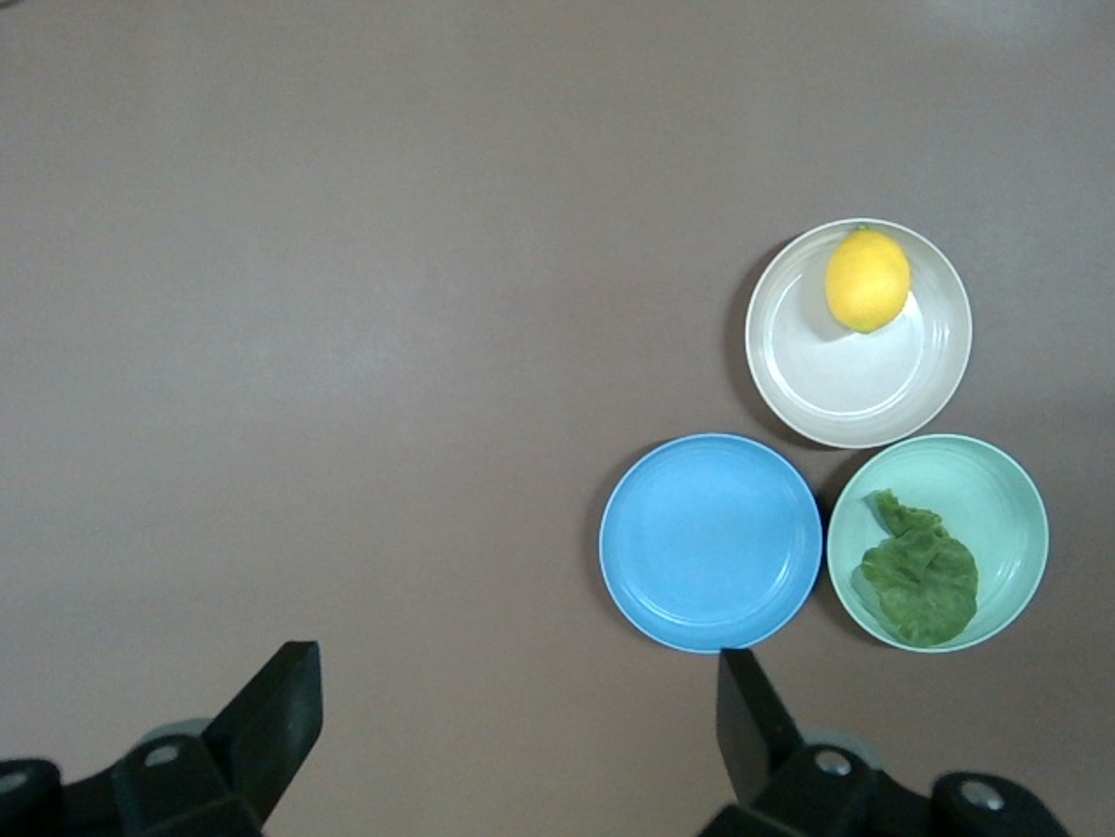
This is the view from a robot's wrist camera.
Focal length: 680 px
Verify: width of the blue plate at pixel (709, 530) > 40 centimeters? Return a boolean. false
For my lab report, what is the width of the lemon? 6.8 centimeters
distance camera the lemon 54.4 centimeters
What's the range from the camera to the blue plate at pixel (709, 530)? 61.6 centimeters
